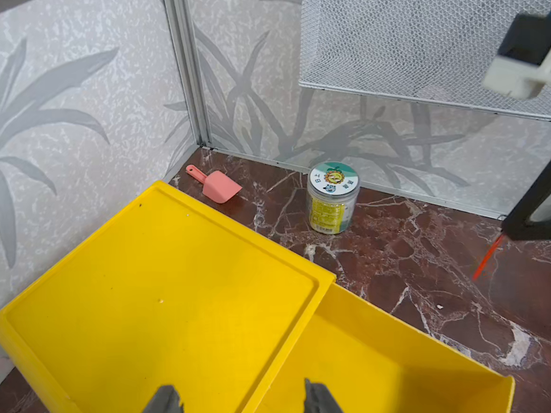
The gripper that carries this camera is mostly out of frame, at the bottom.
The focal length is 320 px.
what depth is the small labelled jar at (x=332, y=187) at
Report lengths in inches. Round it. Don't use digits.
Answer: twenty inches
Where is the small labelled jar at (x=332, y=187) left-right relative to the gripper fingers, and how far in inches? Round it. Don't use digits.
Answer: right six inches
